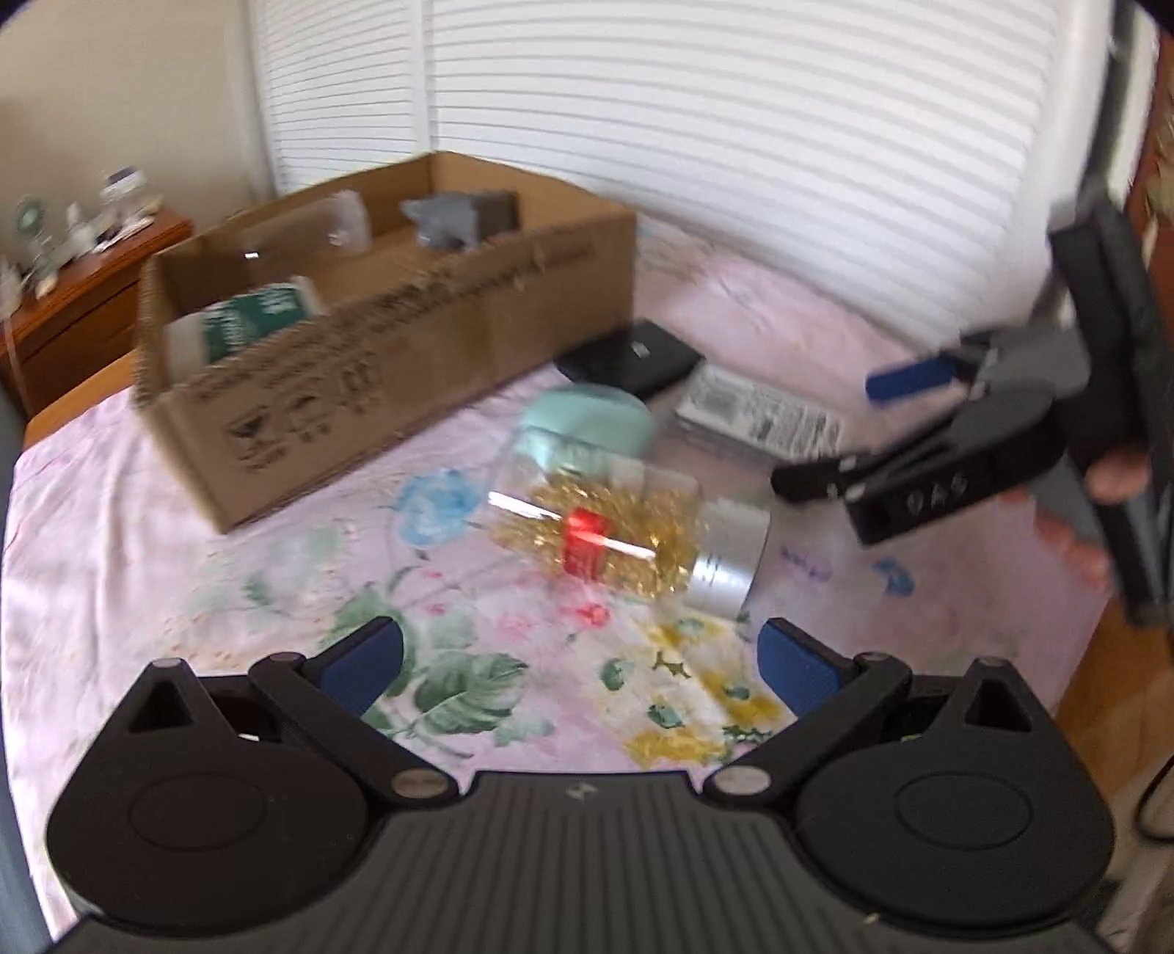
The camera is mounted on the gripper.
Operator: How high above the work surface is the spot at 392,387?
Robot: Its height is 31 mm.
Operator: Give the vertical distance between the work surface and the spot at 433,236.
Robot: It's 32 mm up.
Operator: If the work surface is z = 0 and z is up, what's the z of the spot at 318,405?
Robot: Its height is 40 mm.
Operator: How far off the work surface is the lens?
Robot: The camera is at 172 mm.
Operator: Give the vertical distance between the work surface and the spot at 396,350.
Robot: Its height is 47 mm.
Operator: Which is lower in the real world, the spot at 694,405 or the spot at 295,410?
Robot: It's the spot at 694,405.
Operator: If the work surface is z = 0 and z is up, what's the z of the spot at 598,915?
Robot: Its height is 116 mm.
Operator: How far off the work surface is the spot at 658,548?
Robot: It's 33 mm up.
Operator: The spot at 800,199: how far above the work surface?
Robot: Its height is 25 mm.
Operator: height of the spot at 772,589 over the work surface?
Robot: Its height is 0 mm.
